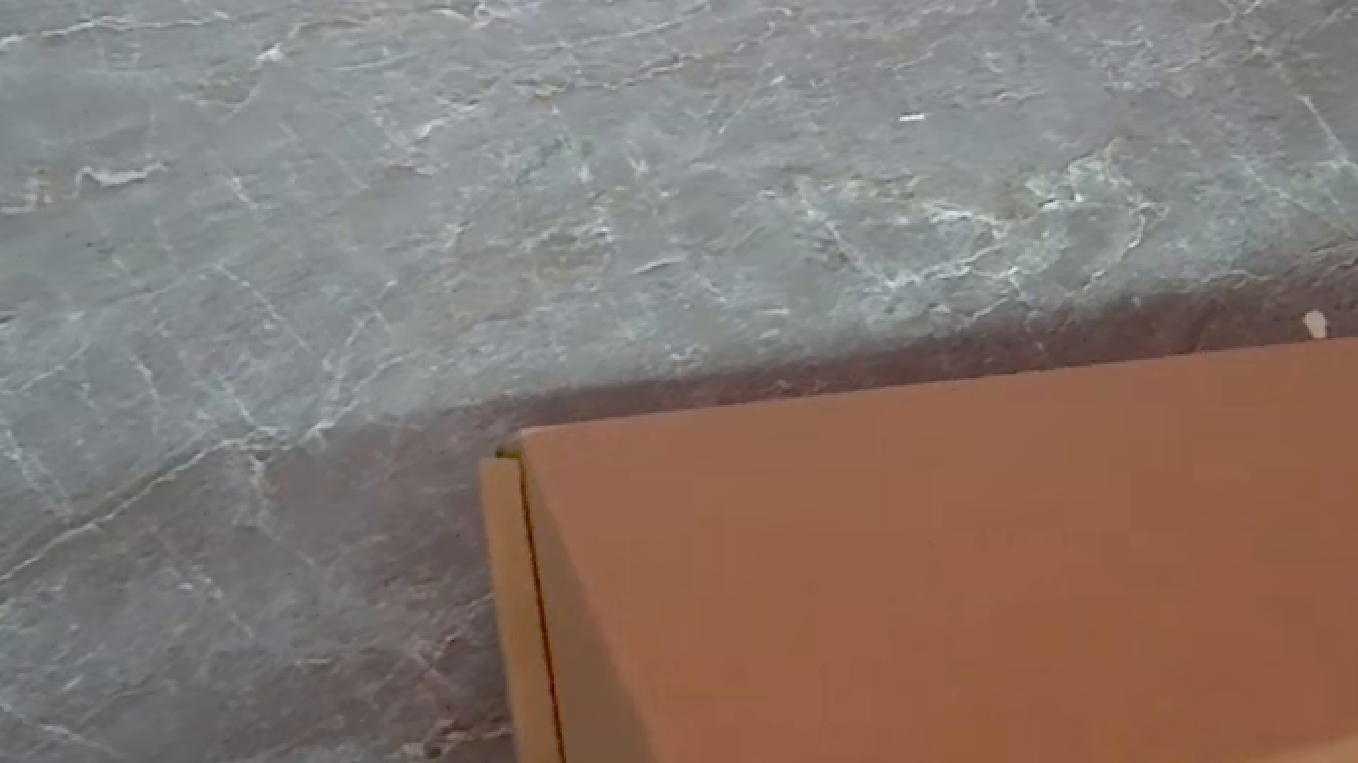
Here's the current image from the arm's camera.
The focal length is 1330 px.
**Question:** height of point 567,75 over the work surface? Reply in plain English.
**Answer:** Measured up from the work surface, point 567,75 is at 0.0 cm.

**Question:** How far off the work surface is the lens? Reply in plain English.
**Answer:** The camera is 20.9 cm above the work surface.

